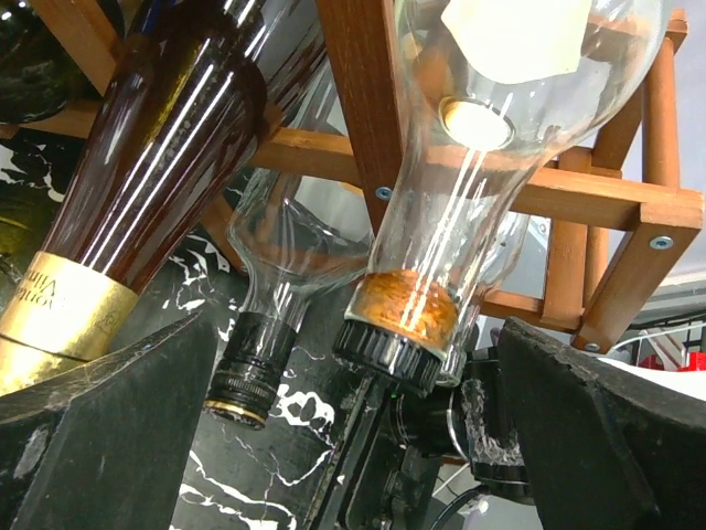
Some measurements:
[INFO] the point at (287, 444) observed depth: 309 mm
[INFO] distance between the point at (613, 442) and the point at (31, 183): 291 mm
[INFO] greater camera distance (the point at (613, 442), the point at (56, 114)): the point at (56, 114)
